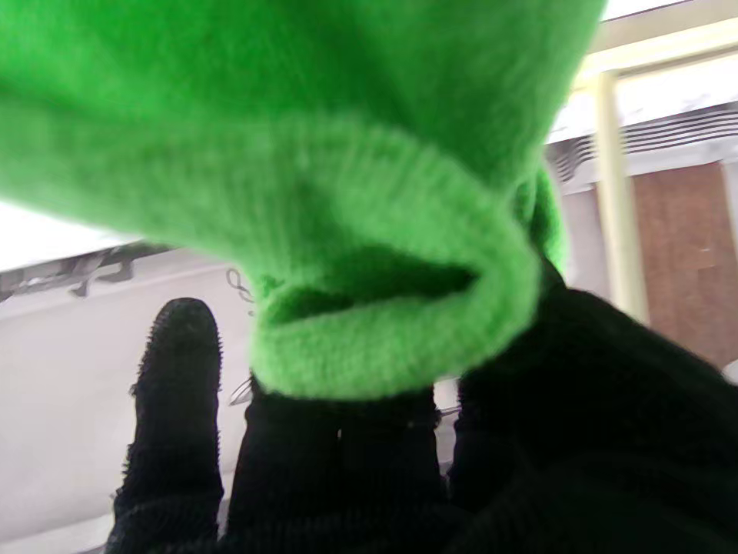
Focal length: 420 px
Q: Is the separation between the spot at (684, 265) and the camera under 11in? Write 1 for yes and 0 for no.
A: 0
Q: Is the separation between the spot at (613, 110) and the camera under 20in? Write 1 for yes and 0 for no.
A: 1
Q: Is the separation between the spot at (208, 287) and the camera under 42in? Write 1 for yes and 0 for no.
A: 1
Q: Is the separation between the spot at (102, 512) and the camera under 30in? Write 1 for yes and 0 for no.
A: 1
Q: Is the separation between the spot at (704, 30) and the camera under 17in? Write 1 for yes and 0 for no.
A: 1
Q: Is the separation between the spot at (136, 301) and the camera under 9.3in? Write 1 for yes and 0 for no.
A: 0
